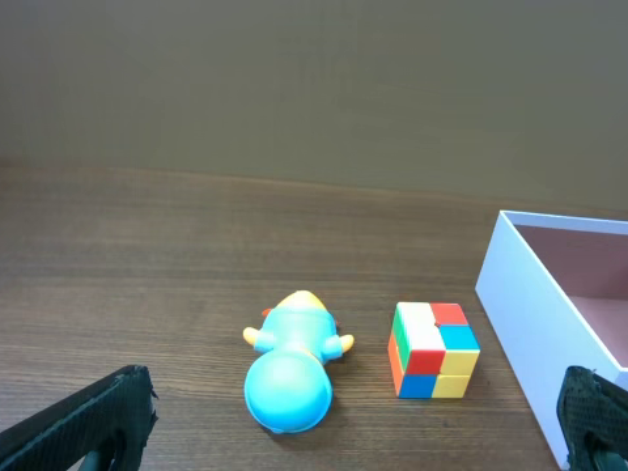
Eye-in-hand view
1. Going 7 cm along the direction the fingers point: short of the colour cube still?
Yes.
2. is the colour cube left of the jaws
No.
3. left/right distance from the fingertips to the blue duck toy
Left 4.1 cm.
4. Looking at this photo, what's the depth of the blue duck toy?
About 29.0 cm.
